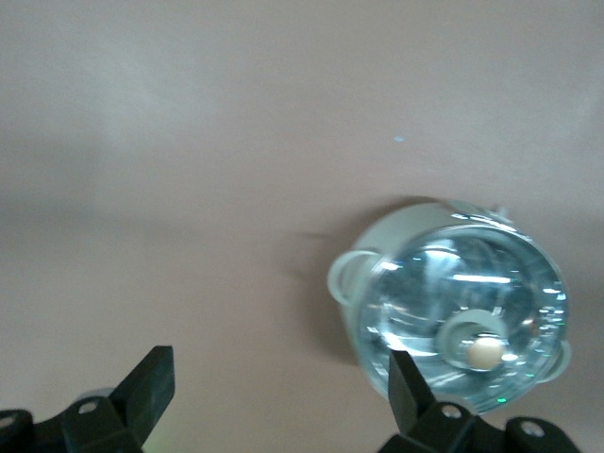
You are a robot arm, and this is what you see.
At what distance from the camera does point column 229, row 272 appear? I'd estimate 53.4 centimetres.
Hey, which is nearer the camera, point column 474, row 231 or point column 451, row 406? The closer one is point column 451, row 406.
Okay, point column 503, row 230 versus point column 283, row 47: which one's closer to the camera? Point column 503, row 230.
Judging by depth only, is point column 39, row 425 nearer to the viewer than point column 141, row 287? yes
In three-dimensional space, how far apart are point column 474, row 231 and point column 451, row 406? Straight line: 32.6 centimetres.
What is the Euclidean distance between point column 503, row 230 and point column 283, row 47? Just about 34.6 centimetres.
